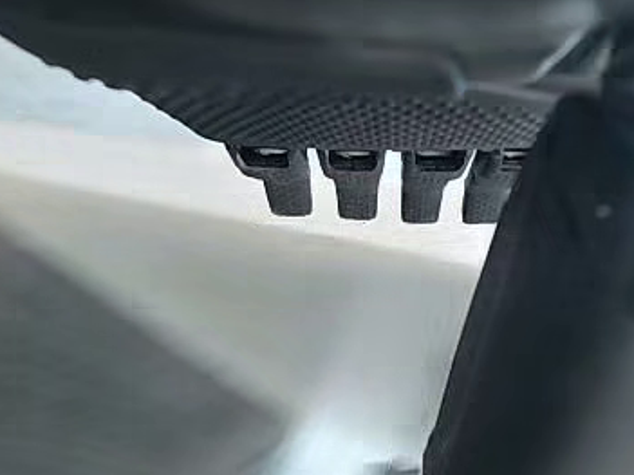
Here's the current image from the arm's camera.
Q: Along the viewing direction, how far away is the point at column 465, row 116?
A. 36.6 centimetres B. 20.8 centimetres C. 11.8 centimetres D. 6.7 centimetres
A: D
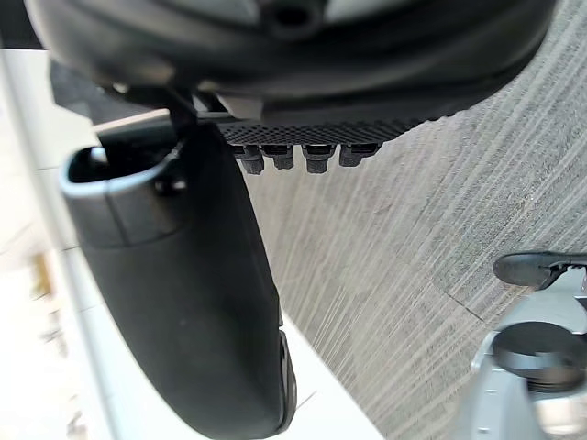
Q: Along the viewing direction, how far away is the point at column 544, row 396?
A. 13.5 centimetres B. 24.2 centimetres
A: B
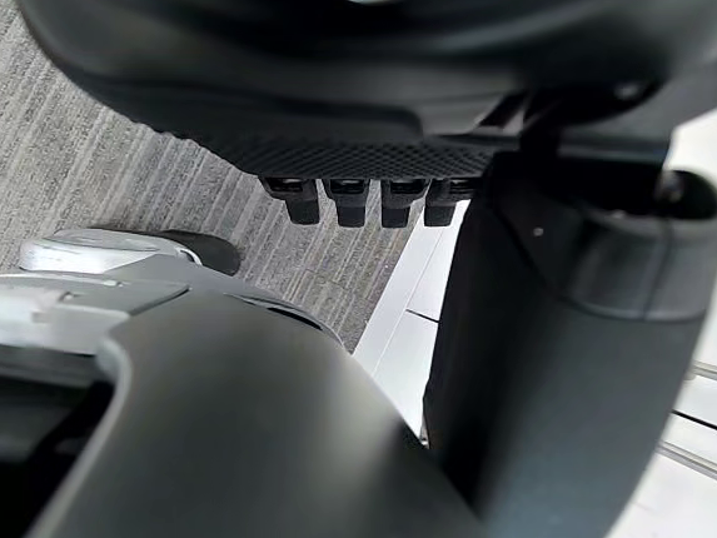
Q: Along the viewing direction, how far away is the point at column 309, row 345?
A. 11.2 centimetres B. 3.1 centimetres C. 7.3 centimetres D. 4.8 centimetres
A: C
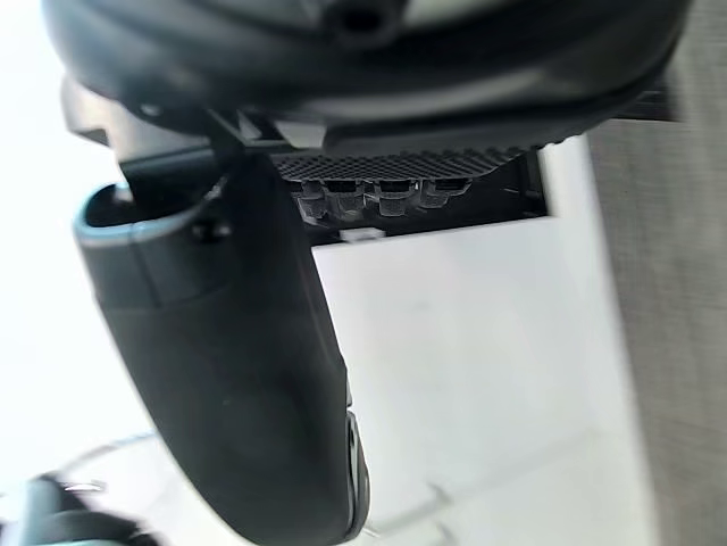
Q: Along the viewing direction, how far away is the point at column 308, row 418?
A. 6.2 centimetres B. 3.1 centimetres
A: A
